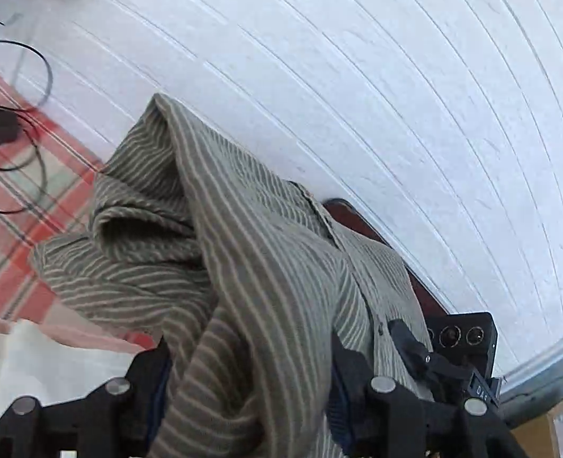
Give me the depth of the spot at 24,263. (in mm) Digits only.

327

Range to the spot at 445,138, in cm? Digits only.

50.1

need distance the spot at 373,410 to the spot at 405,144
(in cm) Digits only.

51.7

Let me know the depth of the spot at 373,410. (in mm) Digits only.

70

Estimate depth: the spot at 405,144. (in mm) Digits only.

514

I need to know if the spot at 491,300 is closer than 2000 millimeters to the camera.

Yes.

